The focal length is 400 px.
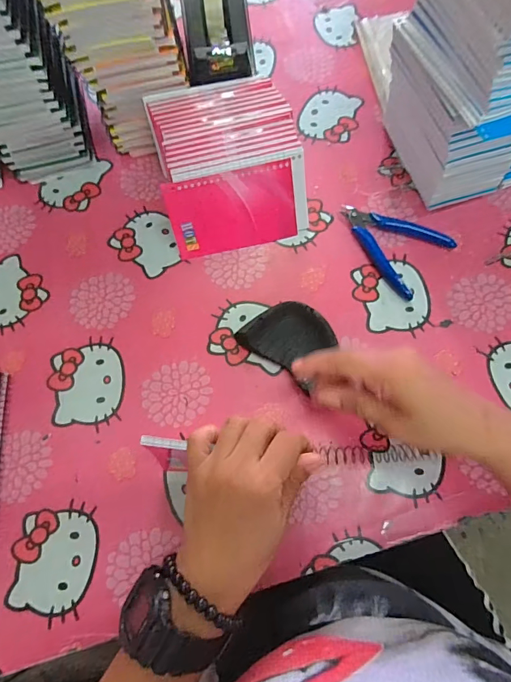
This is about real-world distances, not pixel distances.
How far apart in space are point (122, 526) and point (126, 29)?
1.453ft

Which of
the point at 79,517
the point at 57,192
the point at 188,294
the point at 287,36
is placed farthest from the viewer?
the point at 287,36

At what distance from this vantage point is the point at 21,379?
394mm

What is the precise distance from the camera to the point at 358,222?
0.434 m

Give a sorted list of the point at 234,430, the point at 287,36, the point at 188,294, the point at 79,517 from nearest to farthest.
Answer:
the point at 234,430, the point at 79,517, the point at 188,294, the point at 287,36

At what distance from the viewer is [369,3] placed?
55.1cm

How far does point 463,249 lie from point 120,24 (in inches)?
15.52

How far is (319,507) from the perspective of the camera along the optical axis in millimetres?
350

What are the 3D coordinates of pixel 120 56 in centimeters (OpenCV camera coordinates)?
(-12.8, -26.9, 37.7)

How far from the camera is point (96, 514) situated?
0.354m

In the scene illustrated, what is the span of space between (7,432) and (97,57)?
0.363 metres

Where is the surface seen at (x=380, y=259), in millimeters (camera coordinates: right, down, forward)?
(130, -84, 413)

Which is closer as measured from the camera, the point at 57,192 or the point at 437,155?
the point at 437,155

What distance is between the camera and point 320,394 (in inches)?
11.79

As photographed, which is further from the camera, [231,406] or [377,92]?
[377,92]

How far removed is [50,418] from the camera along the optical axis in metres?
0.382

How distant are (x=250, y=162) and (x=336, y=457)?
293 millimetres

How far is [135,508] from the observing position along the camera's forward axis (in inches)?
13.97

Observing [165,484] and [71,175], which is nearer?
[165,484]

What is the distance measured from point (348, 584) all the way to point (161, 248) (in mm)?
369

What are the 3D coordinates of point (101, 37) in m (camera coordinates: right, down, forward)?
(-0.139, -0.274, 0.359)

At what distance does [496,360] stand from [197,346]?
0.293m

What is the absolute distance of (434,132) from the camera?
1.253 ft
